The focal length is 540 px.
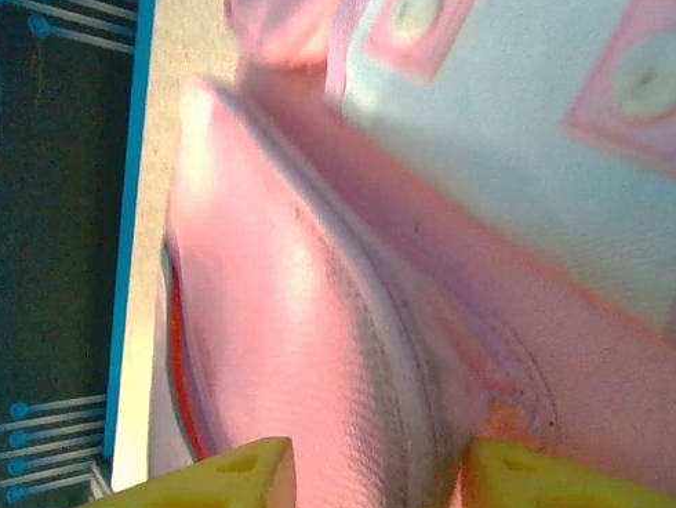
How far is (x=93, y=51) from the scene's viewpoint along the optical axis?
615 mm

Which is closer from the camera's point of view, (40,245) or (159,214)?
(159,214)

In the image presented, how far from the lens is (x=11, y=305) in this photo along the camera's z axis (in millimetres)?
624

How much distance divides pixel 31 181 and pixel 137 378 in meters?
0.24

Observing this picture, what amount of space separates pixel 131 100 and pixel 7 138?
0.444ft

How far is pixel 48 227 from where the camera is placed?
629 millimetres

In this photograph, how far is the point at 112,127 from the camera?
2.122 ft

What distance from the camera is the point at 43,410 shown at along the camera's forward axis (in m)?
0.67

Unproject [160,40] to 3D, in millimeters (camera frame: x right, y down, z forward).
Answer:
(-179, -216, 561)

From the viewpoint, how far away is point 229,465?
0.263 feet

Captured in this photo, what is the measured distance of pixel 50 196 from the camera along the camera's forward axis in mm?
623

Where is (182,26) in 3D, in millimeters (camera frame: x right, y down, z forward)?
(-146, -214, 519)

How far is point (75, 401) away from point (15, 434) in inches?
2.76

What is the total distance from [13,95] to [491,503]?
651 millimetres

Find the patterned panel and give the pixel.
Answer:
(534,94)

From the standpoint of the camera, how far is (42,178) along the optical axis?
61.3 cm
